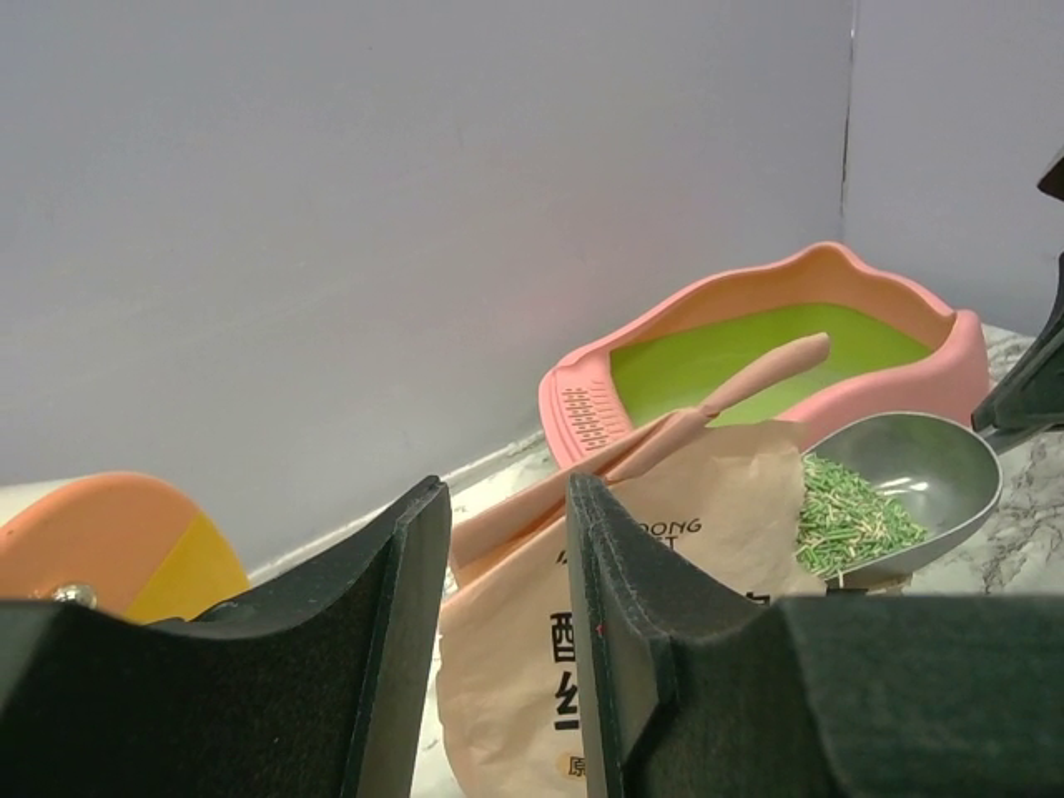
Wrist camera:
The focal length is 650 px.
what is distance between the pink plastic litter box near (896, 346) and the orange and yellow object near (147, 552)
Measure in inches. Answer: About 25.1 in.
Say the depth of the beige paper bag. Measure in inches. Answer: About 10.9 in.
